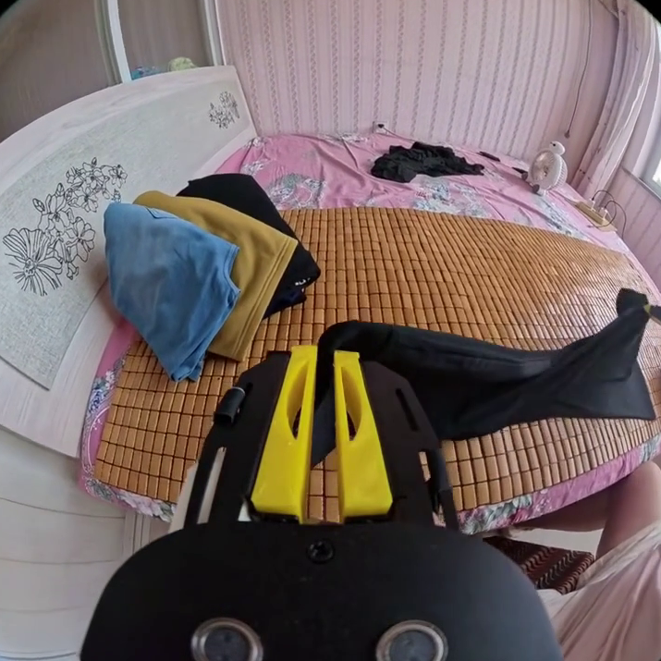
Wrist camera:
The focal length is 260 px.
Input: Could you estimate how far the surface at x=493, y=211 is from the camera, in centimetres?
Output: about 98.2 cm
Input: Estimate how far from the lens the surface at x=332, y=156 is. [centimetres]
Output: about 132.7 cm
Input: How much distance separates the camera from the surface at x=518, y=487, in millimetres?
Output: about 374 mm
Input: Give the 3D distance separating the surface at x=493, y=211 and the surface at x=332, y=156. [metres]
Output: about 0.922 m
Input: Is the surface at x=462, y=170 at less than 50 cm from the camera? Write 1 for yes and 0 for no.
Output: 0
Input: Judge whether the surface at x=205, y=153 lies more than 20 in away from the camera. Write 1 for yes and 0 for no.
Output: 1
